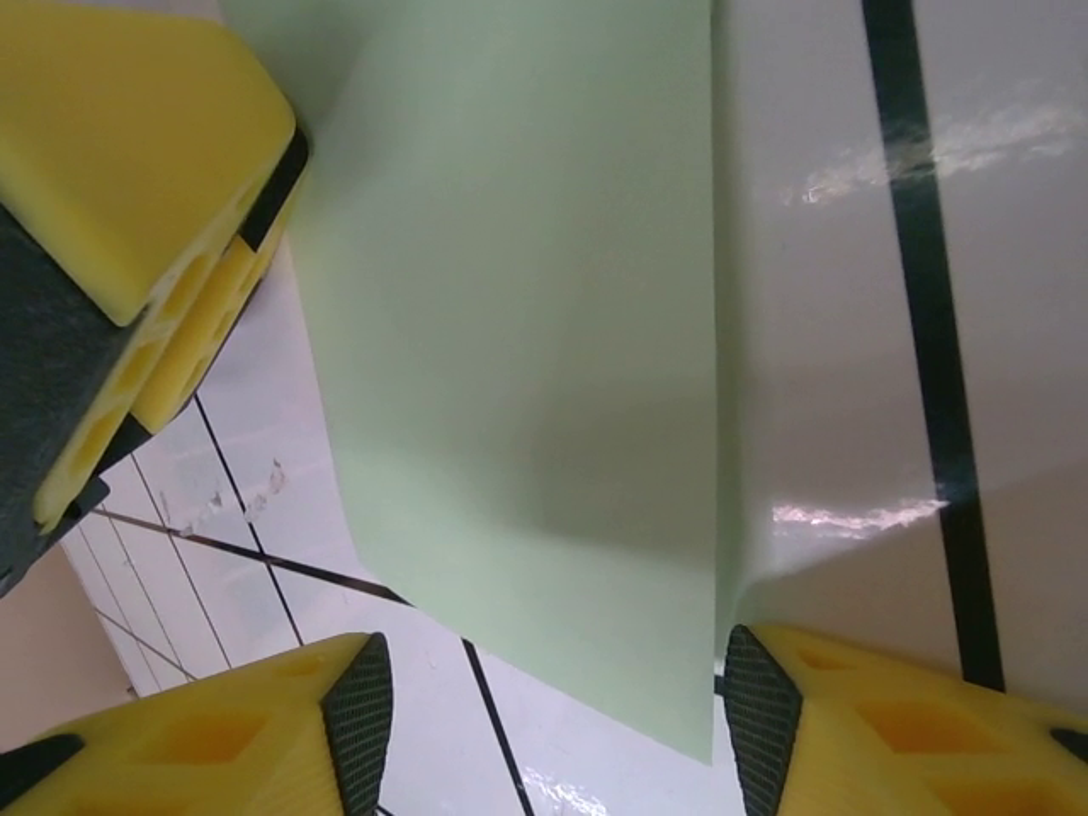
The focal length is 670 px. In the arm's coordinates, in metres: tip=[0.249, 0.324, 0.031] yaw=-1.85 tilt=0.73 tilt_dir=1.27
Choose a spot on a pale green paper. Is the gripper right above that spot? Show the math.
Pale green paper: at (504, 228)
Spot straight below the gripper: (639, 591)
Error right in the image ≈ -0.025 m
Error up in the image ≈ 0.053 m
Image right, in the arm's axes = (cos(yaw), sin(yaw)) = (cos(-1.85), sin(-1.85)) = (-0.276, -0.961)
Image up, in the arm's axes = (-sin(yaw), cos(yaw)) = (0.961, -0.276)
Move = error right × image right + error up × image up = -0.025 × (-0.276, -0.961) + 0.053 × (0.961, -0.276) = (0.058, 0.009) m
Goal = tip + move = (0.249, 0.324) + (0.058, 0.009) = (0.307, 0.333) m
Distance to move = √(0.058² + 0.009²) = 0.059 m
Lined up (within 0.02 m)? 0.059 ≥ 0.02, so no
